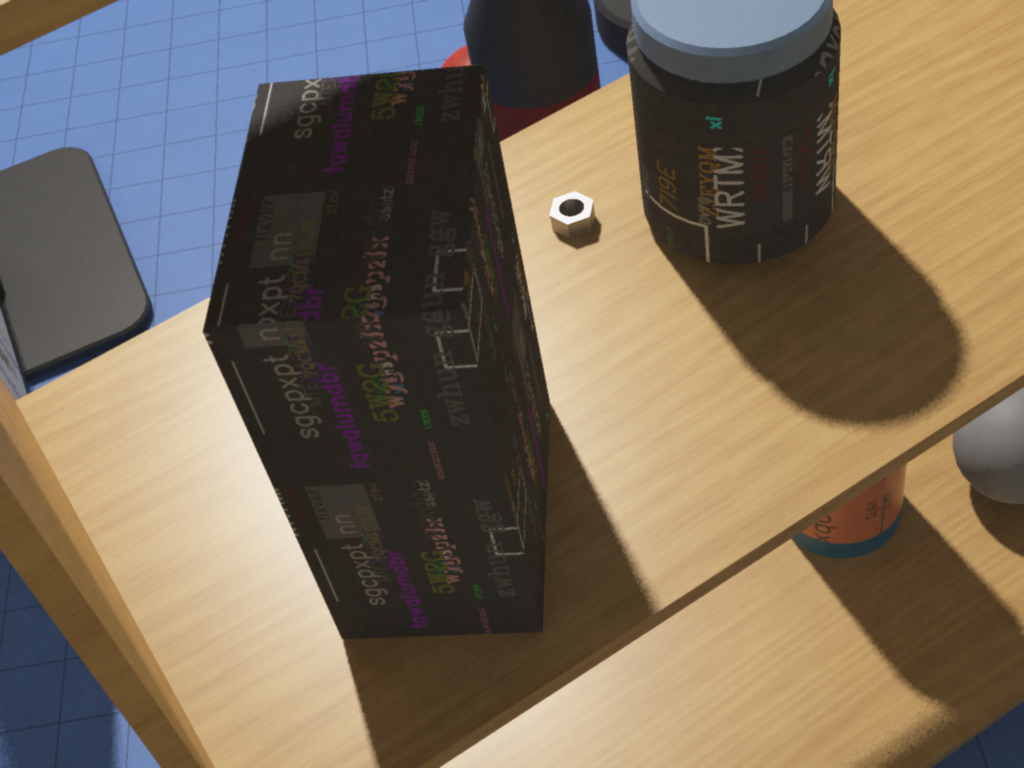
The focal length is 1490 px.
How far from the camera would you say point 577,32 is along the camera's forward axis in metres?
0.857

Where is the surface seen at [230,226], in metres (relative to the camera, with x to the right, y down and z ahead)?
(-0.075, -0.042, 0.396)

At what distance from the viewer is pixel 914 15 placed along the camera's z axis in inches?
25.72

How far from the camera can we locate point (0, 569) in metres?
0.908

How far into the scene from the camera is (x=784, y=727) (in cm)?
76.3

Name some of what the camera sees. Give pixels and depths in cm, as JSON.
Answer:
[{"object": "box", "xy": [390, 350], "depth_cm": 37.7}]

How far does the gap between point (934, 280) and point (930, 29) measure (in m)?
0.149

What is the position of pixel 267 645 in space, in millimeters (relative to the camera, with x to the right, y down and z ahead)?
(-81, 87, 495)

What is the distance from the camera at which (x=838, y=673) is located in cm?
77.7

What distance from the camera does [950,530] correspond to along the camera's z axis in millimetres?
822

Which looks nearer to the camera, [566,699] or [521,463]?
[521,463]

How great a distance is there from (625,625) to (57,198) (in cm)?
76.1

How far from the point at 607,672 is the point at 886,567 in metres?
0.163

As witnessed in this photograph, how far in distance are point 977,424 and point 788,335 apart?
0.290 metres

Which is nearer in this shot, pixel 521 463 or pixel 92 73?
pixel 521 463

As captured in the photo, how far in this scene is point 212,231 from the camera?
1075 millimetres

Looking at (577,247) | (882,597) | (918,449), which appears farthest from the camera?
(882,597)

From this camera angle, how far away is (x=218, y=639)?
1.638 feet
